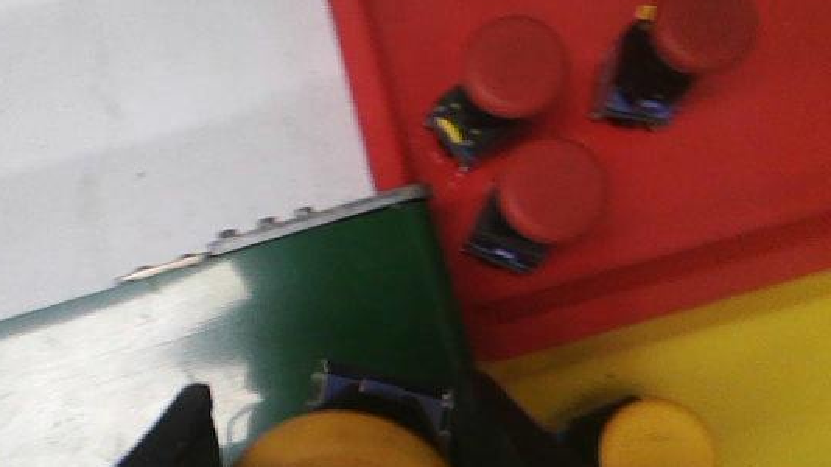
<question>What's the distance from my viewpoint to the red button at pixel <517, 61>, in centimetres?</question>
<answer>about 27.0 cm</answer>
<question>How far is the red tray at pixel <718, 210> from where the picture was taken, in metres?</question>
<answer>about 0.337 m</answer>
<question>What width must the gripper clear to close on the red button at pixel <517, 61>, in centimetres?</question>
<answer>about 3.5 cm</answer>
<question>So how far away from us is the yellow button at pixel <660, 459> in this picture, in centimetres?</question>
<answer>about 24.7 cm</answer>
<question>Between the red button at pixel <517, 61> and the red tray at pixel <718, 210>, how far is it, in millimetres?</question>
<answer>about 134 mm</answer>
